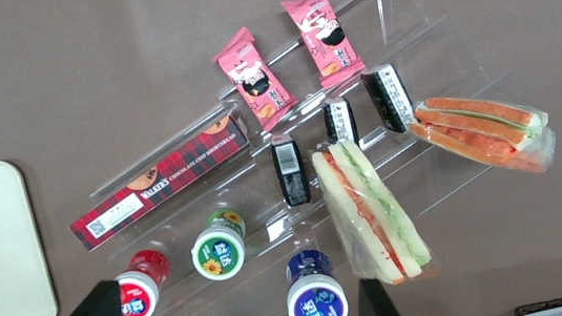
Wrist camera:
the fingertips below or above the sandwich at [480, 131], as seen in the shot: Below.
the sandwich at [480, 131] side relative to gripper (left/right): Right.
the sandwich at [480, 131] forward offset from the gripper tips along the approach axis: 20.2 centimeters.
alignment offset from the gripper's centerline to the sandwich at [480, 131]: 19.2 centimeters right, then 3.9 centimeters up.
